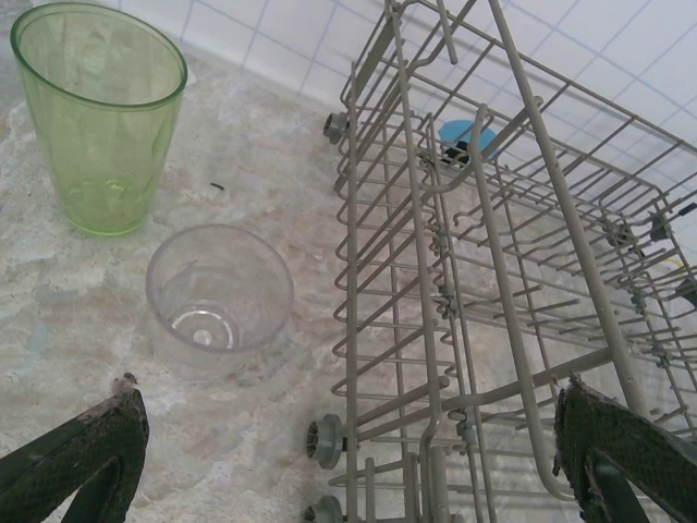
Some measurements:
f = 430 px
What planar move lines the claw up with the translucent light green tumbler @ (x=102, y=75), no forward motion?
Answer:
15.9 cm to the left and 5.5 cm up in the gripper's frame.
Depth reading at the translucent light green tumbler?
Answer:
The translucent light green tumbler sits about 27.1 cm away.
